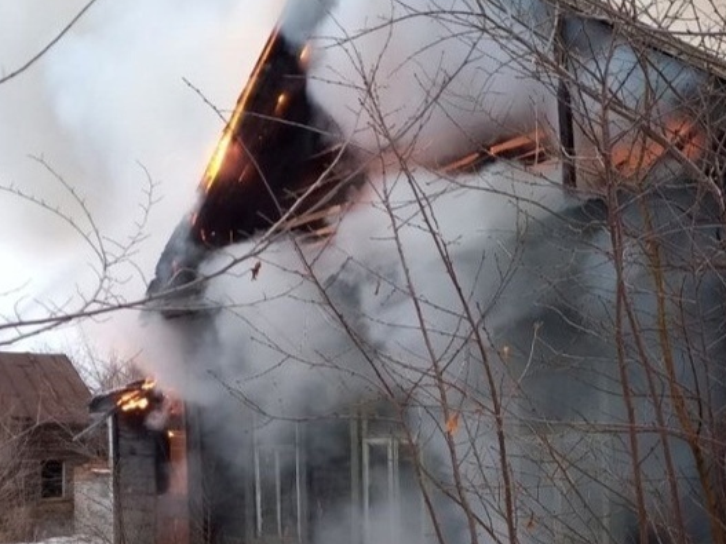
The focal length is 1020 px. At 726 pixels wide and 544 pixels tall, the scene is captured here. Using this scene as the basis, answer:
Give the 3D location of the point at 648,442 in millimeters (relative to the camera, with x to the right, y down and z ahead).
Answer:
(1586, 950, 5663)

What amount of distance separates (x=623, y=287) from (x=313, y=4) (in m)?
5.84

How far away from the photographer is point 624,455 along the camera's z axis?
5775 millimetres

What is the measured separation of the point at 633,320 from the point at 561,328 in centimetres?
336

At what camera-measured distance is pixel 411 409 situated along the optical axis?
7.80 m

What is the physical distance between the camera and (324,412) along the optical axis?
924 centimetres

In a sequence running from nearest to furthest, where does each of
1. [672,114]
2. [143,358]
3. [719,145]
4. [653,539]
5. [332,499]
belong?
[719,145], [672,114], [653,539], [332,499], [143,358]

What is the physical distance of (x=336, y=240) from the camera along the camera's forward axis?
830 centimetres

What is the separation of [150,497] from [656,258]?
835 centimetres

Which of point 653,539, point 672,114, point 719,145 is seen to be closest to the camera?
point 719,145

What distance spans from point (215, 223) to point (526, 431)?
5947 millimetres

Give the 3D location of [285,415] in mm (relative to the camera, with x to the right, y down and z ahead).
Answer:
(-721, 1340, 9642)

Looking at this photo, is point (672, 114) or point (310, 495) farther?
point (310, 495)

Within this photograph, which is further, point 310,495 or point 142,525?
point 142,525

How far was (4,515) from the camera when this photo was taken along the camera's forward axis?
21.1 metres

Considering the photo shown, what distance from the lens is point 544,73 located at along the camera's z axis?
14.6ft

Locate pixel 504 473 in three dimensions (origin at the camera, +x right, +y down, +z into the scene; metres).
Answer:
(0.55, 0.78, 3.96)

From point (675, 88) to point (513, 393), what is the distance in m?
1.56

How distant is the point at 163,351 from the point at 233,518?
198 centimetres

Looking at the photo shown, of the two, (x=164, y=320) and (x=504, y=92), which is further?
(x=164, y=320)

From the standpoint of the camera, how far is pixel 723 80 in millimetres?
4641

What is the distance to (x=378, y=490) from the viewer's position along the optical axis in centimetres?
898

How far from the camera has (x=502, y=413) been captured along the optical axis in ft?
13.7
